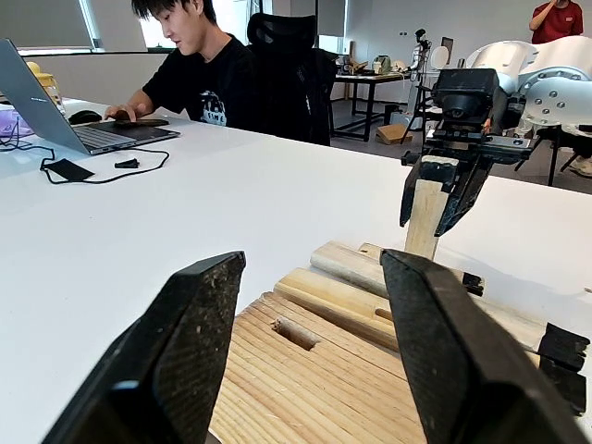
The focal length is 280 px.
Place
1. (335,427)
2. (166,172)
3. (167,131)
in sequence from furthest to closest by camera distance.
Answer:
(167,131)
(166,172)
(335,427)

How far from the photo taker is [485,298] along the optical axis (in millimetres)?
288

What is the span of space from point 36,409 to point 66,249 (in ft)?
0.74

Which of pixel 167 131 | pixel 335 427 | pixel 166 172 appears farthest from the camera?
pixel 167 131

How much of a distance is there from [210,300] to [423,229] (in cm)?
21.9

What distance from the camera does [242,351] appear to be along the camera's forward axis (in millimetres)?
207

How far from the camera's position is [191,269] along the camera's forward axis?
0.254 feet

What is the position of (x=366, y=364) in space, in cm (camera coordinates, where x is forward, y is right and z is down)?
(19.8, 4.5, 8.9)

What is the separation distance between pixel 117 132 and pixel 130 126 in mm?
87

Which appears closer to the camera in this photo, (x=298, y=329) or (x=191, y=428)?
(x=191, y=428)

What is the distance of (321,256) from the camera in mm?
313

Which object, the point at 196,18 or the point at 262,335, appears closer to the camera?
the point at 262,335

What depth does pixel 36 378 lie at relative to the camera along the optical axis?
213mm

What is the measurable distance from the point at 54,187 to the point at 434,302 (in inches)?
26.68

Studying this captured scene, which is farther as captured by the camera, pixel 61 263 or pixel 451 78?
pixel 61 263

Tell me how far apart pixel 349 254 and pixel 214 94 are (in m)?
0.91

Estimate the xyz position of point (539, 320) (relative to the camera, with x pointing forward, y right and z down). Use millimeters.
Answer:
(238, 200, 69)

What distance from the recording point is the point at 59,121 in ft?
1.99

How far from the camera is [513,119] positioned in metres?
0.26

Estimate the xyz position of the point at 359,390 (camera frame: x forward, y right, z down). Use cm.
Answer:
(18.4, 3.6, 9.9)

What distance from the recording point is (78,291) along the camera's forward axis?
29.3 centimetres

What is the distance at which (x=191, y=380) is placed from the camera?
0.06m

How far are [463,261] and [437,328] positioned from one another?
32.0cm
